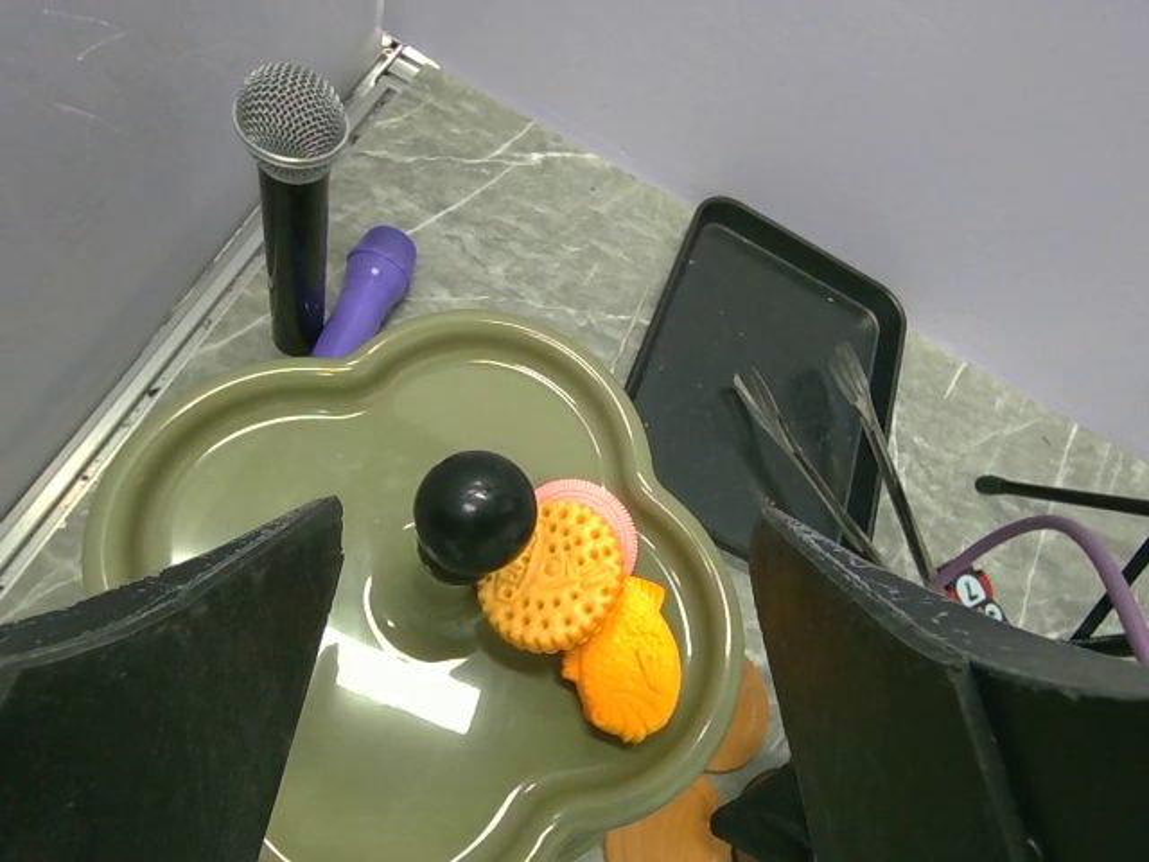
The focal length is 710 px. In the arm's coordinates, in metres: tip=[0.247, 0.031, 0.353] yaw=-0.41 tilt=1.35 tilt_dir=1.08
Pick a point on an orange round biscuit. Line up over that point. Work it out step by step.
Orange round biscuit: at (553, 575)
Where the gripper would land: (518, 545)
Offset right in the image ≈ 0.023 m
Offset up in the image ≈ 0.007 m (as if seen from straight overhead; perspective puts the point's pixel below the landing spot)
Image right, in the arm's axes = (cos(yaw), sin(yaw)) = (cos(-0.41), sin(-0.41)) = (0.917, -0.399)
Image up, in the arm's axes = (-sin(yaw), cos(yaw)) = (0.399, 0.917)
Move = offset right * image right + offset up * image up = 0.023 * (0.917, -0.399) + 0.007 * (0.399, 0.917) = (0.024, -0.003) m
Target = tip + move = (0.247, 0.031) + (0.024, -0.003) = (0.271, 0.028) m
Distance to move = sqrt(0.024^2 + (-0.003)^2) = 0.024 m
Lined up already (within 0.02 m)? 0.024 >= 0.02, so no
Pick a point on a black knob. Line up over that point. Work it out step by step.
Black knob: at (474, 512)
Where the gripper would land: (518, 545)
Offset right in the image ≈ -0.012 m
Offset up in the image ≈ 0.006 m
Image right, in the arm's axes = (cos(yaw), sin(yaw)) = (cos(-0.41), sin(-0.41)) = (0.917, -0.399)
Image up, in the arm's axes = (-sin(yaw), cos(yaw)) = (0.399, 0.917)
Move = offset right * image right + offset up * image up = -0.012 * (0.917, -0.399) + 0.006 * (0.399, 0.917) = (-0.009, 0.010) m
Target = tip + move = (0.247, 0.031) + (-0.009, 0.010) = (0.238, 0.041) m
Distance to move = sqrt((-0.009)^2 + 0.010^2) = 0.013 m
Lined up already (within 0.02 m)? 0.013 < 0.02, so yes
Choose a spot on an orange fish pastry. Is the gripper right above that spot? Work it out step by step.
Orange fish pastry: at (629, 665)
Where the gripper would land: (518, 545)
Offset right in the image ≈ 0.049 m
Offset up in the image ≈ -0.018 m
Image right, in the arm's axes = (cos(yaw), sin(yaw)) = (cos(-0.41), sin(-0.41)) = (0.917, -0.399)
Image up, in the arm's axes = (-sin(yaw), cos(yaw)) = (0.399, 0.917)
Move = offset right * image right + offset up * image up = 0.049 * (0.917, -0.399) + (-0.018) * (0.399, 0.917) = (0.038, -0.036) m
Target = tip + move = (0.247, 0.031) + (0.038, -0.036) = (0.285, -0.005) m
Distance to move = sqrt(0.038^2 + (-0.036)^2) = 0.052 m
Lined up (within 0.02 m)? 0.052 >= 0.02, so no
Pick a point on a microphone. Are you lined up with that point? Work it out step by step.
Microphone: at (288, 198)
Where the gripper would land: (518, 545)
Offset right in the image ≈ -0.092 m
Offset up in the image ≈ 0.217 m
Image right, in the arm's axes = (cos(yaw), sin(yaw)) = (cos(-0.41), sin(-0.41)) = (0.917, -0.399)
Image up, in the arm's axes = (-sin(yaw), cos(yaw)) = (0.399, 0.917)
Move = offset right * image right + offset up * image up = -0.092 * (0.917, -0.399) + 0.217 * (0.399, 0.917) = (0.002, 0.236) m
Target = tip + move = (0.247, 0.031) + (0.002, 0.236) = (0.249, 0.267) m
Distance to move = sqrt(0.002^2 + 0.236^2) = 0.236 m
Lined up (within 0.02 m)? 0.236 >= 0.02, so no
